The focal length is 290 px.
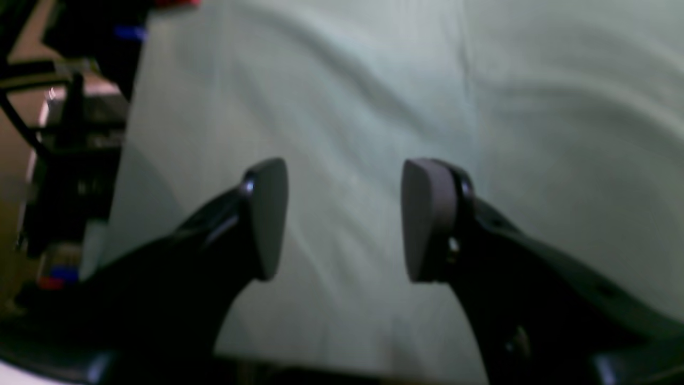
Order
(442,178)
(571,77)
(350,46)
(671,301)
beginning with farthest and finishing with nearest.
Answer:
(350,46) > (571,77) > (671,301) > (442,178)

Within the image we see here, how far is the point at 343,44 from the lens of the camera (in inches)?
10.88

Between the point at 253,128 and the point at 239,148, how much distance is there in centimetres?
2.4

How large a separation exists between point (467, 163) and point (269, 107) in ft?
0.619

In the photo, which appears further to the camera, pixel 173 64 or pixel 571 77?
pixel 173 64

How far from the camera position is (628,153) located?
0.206 metres

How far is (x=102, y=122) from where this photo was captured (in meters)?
0.914

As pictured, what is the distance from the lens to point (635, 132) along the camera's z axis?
0.209 meters

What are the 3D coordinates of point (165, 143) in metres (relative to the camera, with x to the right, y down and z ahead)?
(-0.189, -0.054, 0.301)

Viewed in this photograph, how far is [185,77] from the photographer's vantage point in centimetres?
31.3

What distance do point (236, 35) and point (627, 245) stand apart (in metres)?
0.389

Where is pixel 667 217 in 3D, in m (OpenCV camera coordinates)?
(0.217, 0.015, 0.193)

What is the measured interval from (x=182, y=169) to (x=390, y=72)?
8.74 inches

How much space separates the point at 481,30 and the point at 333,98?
13.9 centimetres

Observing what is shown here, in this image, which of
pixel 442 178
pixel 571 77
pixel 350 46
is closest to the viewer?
pixel 442 178

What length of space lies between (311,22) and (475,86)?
0.173 metres

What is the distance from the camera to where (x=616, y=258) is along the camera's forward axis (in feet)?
0.637

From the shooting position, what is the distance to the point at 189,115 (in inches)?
11.85

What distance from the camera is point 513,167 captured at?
22.1cm

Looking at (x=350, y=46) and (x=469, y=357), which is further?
(x=350, y=46)

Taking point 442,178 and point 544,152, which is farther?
point 544,152

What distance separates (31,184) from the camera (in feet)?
2.906

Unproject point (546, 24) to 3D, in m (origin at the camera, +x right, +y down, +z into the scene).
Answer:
(0.164, -0.141, 0.237)
